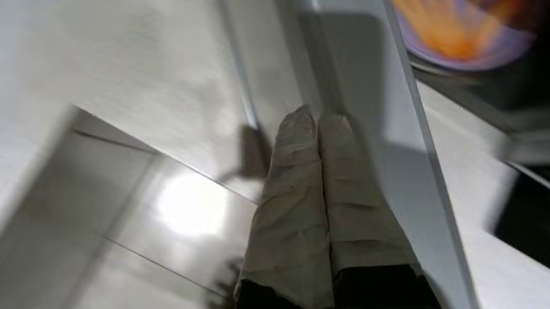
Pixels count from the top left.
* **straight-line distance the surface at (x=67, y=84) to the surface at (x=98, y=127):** 5.5 cm
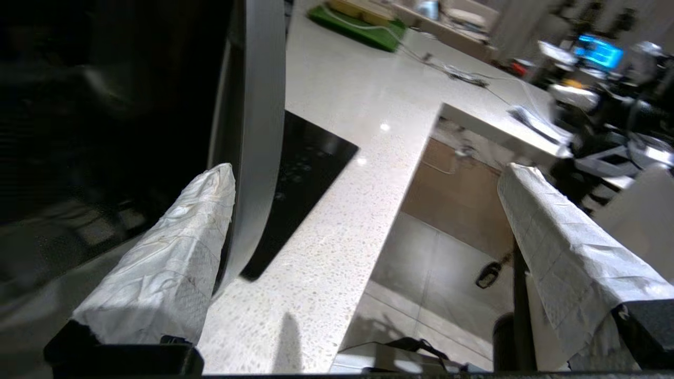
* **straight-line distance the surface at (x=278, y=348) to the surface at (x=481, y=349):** 124.8 cm
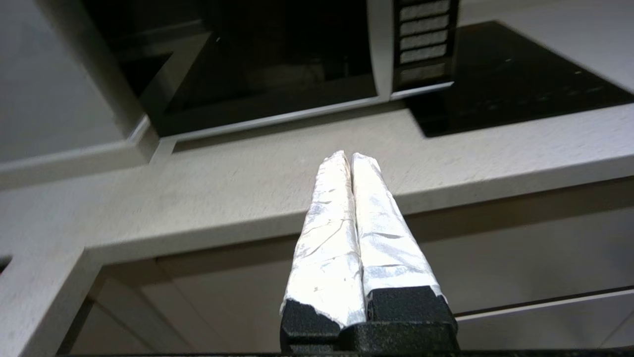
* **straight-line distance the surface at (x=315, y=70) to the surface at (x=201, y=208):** 25.6 cm
